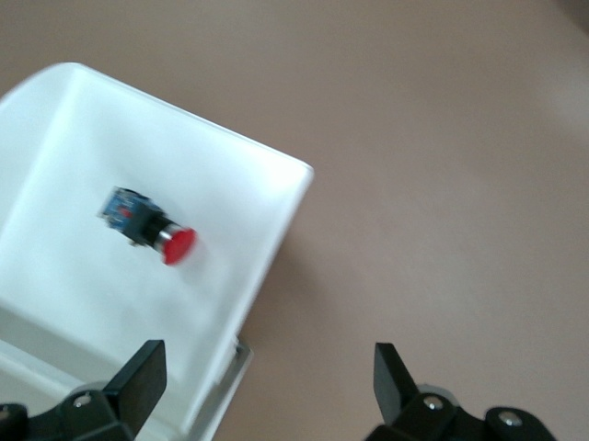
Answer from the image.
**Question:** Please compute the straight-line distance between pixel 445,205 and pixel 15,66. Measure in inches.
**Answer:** I'd say 25in.

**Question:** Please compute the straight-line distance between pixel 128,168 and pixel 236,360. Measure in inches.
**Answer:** I'd say 11in.

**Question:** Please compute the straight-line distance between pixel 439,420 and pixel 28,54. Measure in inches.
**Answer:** I'd say 26in.

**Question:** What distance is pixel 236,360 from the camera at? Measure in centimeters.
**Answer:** Estimated at 46cm.

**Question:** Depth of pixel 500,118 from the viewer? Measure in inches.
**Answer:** It's roughly 17in from the lens.

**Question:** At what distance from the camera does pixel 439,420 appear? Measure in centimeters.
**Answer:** Maybe 10cm.

